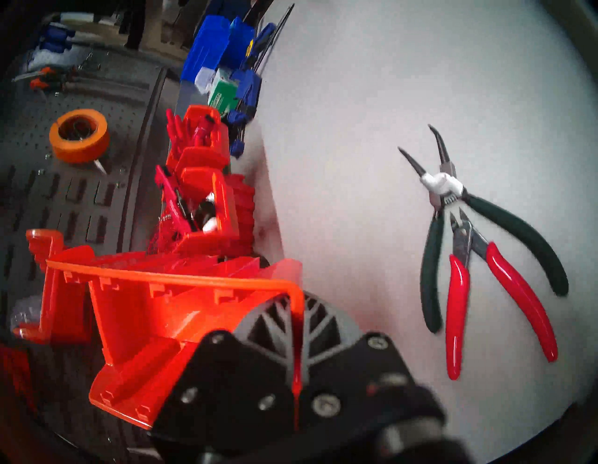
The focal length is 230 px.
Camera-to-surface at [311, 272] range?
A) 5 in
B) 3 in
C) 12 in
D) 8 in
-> C
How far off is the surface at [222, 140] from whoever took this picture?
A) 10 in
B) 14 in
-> B
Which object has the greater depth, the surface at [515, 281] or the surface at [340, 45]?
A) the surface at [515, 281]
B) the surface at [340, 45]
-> B
